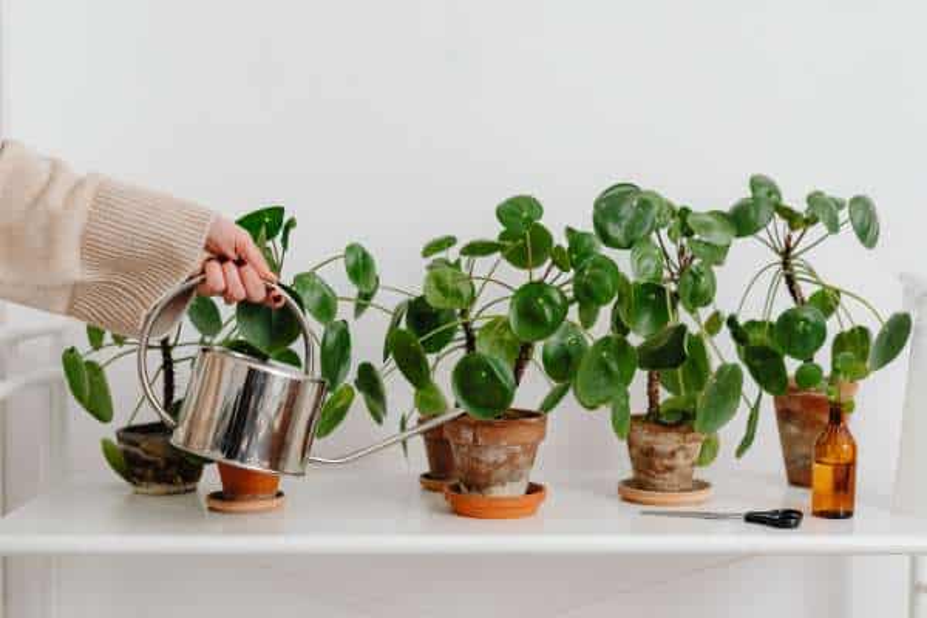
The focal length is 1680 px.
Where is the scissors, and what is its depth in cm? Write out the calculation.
Pixel: (748, 516)
Edges: (641, 513), (801, 519)
Size in pixels = √((801 - 641)² + (519 - 513)²) = 160 px
Physical size ≈ 18.1 cm
Distance = focal length × physical size / size in pixels = 1680 × 18.1 / 160 = 190.1 cm
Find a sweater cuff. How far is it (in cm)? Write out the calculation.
Pixel: (136, 257)
Edges: (104, 328), (166, 195)
Size in pixels = √((166 - 104)² + (328 - 195)²) = 147 px
Physical size ≈ 15.1 cm
Distance = focal length × physical size / size in pixels = 1680 × 15.1 / 147 = 172.6 cm
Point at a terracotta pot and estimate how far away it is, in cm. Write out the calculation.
Pixel: (802, 428)
Edges: (790, 484), (813, 391)
Size in pixels = √((813 - 790)² + (484 - 391)²) = 96 px
Physical size ≈ 12.0 cm
Distance = focal length × physical size / size in pixels = 1680 × 12.0 / 96 = 210.0 cm
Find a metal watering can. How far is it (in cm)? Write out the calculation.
Pixel: (252, 405)
Edges: (138, 365), (456, 417)
Size in pixels = √((456 - 138)² + (417 - 365)²) = 322 px
Physical size ≈ 32.7 cm
Distance = focal length × physical size / size in pixels = 1680 × 32.7 / 322 = 170.6 cm
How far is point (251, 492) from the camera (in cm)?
196.4
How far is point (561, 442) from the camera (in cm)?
228.9
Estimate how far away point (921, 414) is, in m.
2.053
